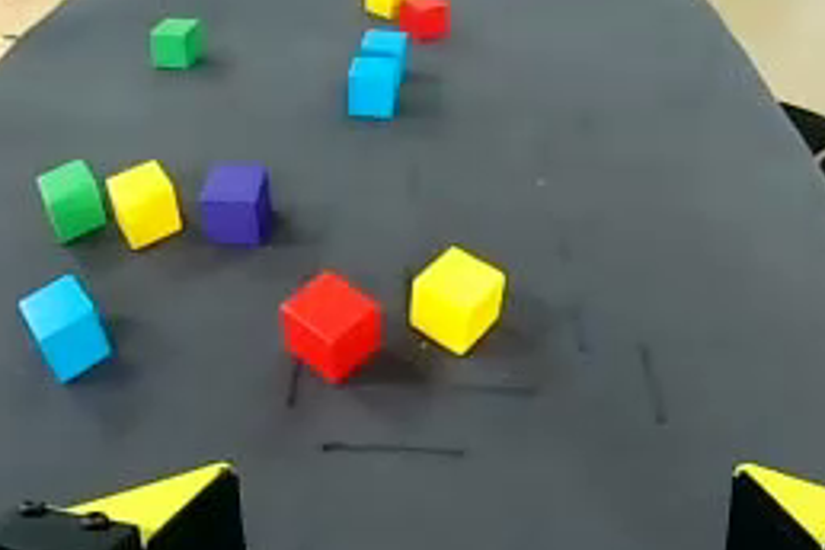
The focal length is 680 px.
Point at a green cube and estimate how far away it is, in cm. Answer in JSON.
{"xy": [75, 196], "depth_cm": 30.4}
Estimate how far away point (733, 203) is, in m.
0.422
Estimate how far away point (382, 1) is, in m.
0.551
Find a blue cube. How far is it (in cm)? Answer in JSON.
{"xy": [59, 311], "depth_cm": 24.4}
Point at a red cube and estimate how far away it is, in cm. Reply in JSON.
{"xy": [330, 318], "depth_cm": 27.1}
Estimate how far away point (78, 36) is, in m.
0.484
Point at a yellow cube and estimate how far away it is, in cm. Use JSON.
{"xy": [458, 295], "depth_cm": 29.1}
